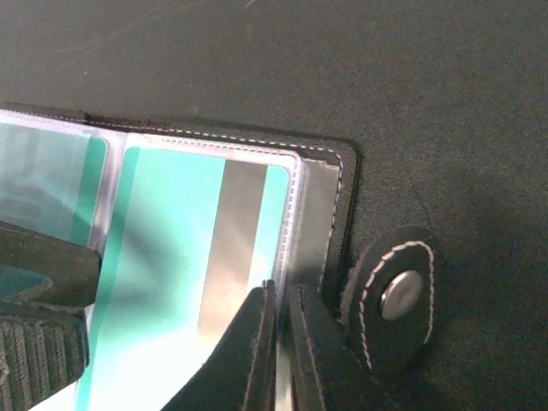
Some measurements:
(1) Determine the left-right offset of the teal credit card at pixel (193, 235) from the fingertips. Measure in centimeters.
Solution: left: 2.4 centimetres
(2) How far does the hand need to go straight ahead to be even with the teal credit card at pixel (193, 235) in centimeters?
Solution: 1.6 centimetres
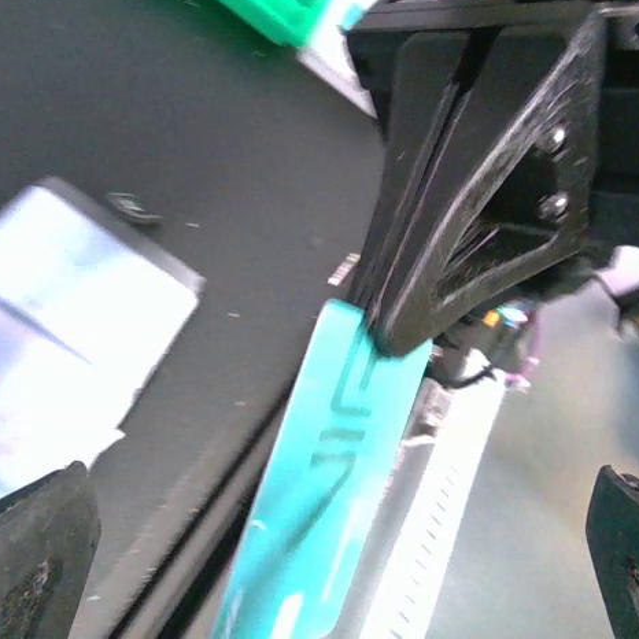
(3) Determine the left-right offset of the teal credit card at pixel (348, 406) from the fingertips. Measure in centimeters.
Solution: right: 0.1 centimetres
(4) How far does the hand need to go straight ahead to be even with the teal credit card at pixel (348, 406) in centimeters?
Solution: 2.7 centimetres
